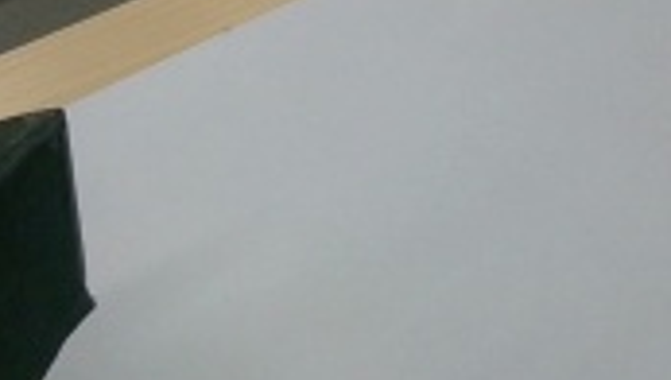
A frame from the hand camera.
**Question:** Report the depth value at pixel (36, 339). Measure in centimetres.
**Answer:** Roughly 8.9 cm.

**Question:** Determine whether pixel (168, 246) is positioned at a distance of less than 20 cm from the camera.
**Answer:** No.

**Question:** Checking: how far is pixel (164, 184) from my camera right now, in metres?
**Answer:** Roughly 0.361 m.

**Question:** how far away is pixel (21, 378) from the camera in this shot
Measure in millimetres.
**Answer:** Roughly 87 mm.

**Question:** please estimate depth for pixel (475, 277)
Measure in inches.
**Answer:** Roughly 12.3 in.

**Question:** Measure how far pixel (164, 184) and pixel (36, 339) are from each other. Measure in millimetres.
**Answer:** Roughly 275 mm.

